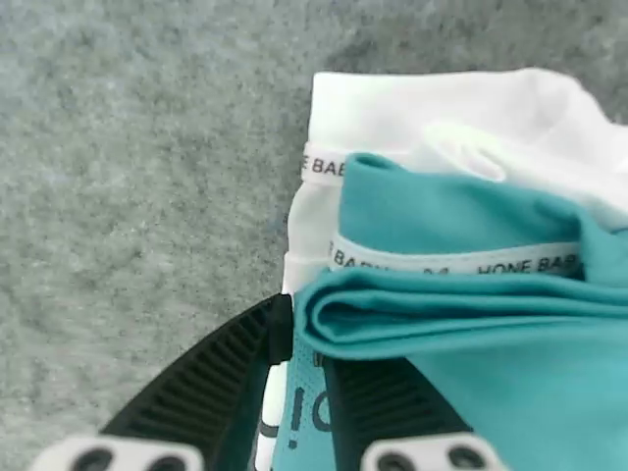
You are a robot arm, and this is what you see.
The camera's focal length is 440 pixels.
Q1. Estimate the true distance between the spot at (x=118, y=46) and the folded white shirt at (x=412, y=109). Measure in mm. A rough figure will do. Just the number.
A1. 82

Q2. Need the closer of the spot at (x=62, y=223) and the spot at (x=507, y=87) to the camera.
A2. spot at (x=507, y=87)

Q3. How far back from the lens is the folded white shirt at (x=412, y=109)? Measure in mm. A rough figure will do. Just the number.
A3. 112

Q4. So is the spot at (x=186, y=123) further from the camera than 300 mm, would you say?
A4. No

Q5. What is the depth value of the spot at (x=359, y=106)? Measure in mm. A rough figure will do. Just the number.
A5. 114

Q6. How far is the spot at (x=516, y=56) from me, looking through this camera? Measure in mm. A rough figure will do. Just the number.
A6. 125

